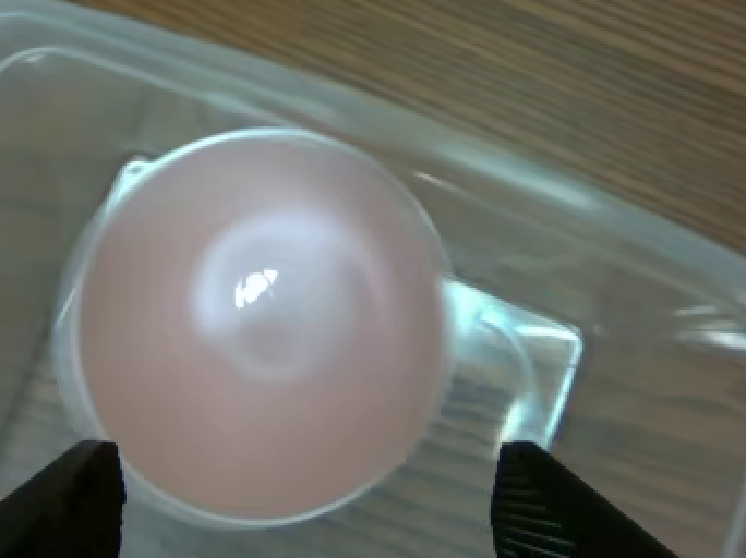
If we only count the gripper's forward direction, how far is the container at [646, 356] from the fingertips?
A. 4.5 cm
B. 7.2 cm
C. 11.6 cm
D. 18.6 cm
C. 11.6 cm

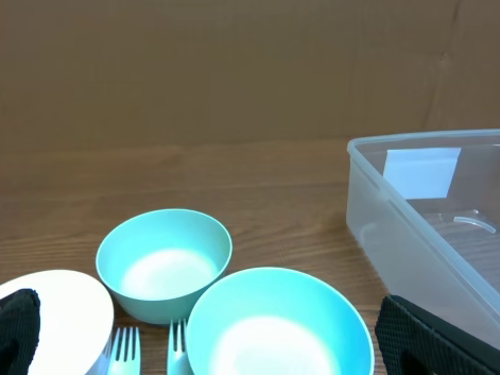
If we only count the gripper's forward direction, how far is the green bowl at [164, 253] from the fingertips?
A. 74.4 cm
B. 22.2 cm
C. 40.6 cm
B. 22.2 cm

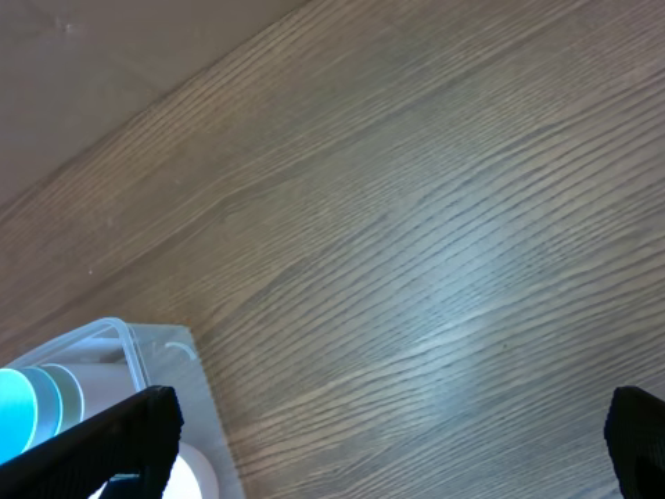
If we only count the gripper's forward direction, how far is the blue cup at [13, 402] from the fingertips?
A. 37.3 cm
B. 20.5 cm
B. 20.5 cm

